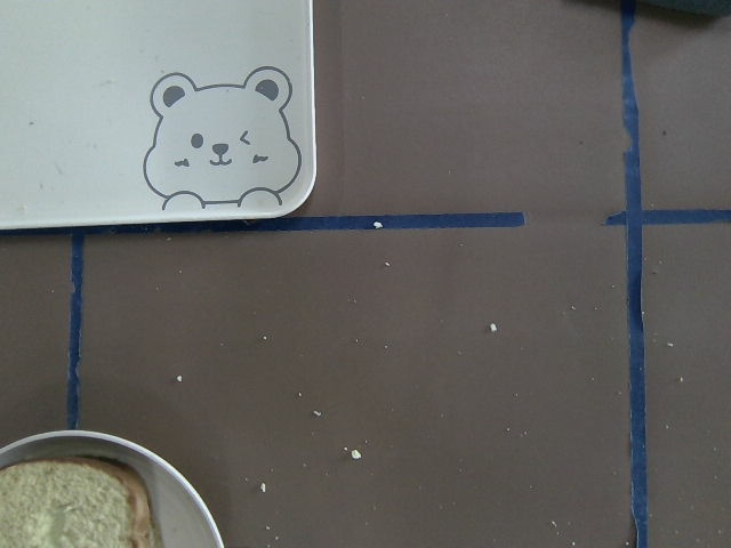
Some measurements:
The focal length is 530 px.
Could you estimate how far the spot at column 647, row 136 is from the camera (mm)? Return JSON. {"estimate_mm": 359}
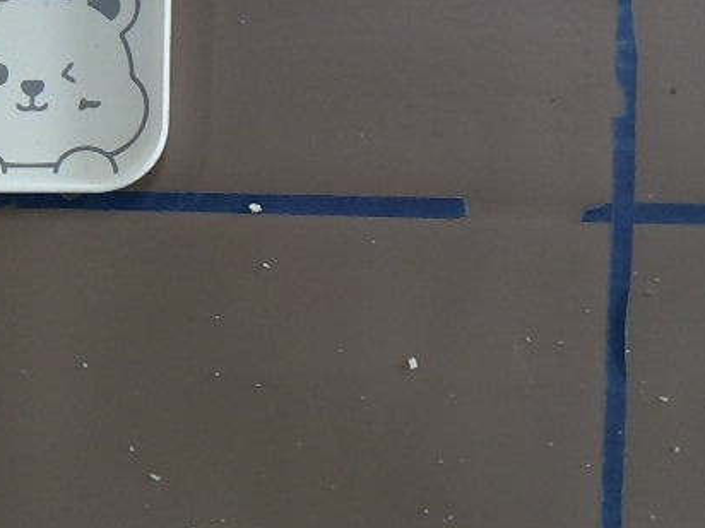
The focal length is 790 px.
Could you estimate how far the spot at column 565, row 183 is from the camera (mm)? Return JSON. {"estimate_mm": 373}
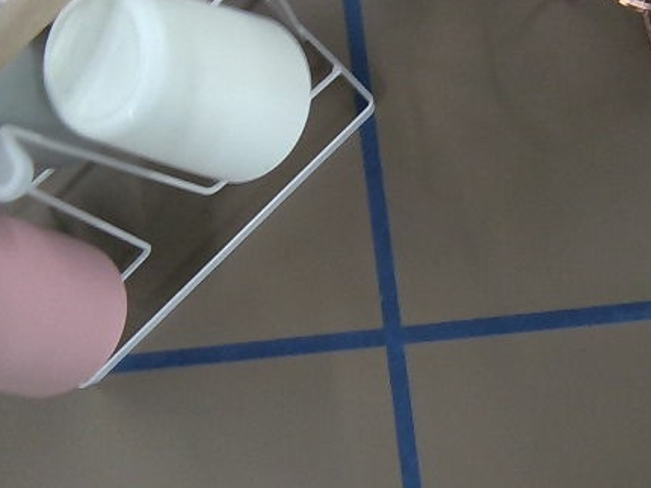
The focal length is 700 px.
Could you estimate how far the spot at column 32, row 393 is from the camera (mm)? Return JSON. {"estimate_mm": 322}
